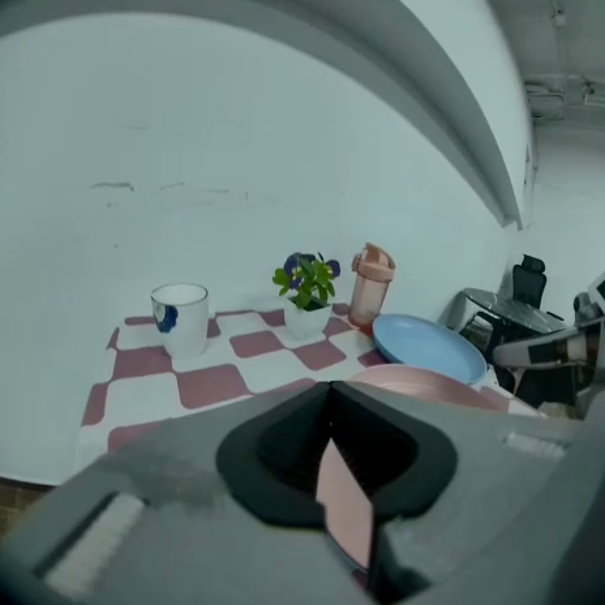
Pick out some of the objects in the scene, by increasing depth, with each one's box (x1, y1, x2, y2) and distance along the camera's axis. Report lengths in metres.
1. white mug: [151, 283, 209, 360]; 0.205 m
2. potted flower plant: [273, 253, 340, 339]; 0.323 m
3. pink bottle: [349, 243, 395, 326]; 0.395 m
4. blue plate: [373, 314, 486, 385]; 0.417 m

